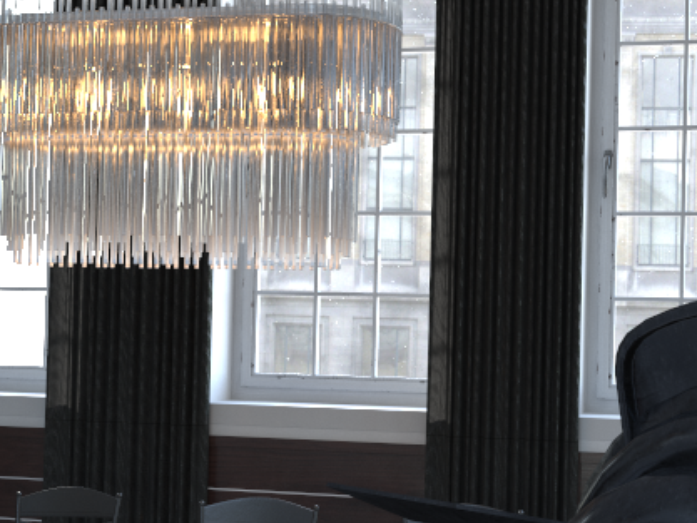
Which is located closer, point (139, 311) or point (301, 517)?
point (301, 517)

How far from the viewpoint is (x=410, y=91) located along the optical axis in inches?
247

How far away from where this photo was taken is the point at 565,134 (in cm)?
562

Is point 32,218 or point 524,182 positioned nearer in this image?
point 32,218

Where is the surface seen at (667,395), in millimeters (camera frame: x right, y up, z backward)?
(142, -60, -653)

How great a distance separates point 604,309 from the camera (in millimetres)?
5931

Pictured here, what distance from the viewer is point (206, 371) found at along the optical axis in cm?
601

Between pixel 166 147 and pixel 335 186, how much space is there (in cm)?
48

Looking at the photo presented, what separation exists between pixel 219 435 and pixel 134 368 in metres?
0.45

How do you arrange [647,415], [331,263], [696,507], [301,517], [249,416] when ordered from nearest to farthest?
[696,507]
[647,415]
[331,263]
[301,517]
[249,416]

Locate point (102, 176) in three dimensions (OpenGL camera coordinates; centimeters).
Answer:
(-67, 23, -410)

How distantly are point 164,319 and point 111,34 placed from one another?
7.14ft

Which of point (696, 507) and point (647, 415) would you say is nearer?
point (696, 507)

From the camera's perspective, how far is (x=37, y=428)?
6299 millimetres

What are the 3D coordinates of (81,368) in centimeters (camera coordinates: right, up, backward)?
(-110, -44, -616)

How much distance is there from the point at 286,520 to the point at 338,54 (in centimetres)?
170

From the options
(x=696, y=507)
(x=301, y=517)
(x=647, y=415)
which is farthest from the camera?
(x=301, y=517)

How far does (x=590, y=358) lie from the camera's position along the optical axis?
234 inches

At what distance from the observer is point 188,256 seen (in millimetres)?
4047

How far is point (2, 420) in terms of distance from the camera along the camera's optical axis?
6.36 metres

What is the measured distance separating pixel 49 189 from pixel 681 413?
3.66m

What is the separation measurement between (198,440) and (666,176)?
217 centimetres

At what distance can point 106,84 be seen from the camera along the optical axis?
405cm
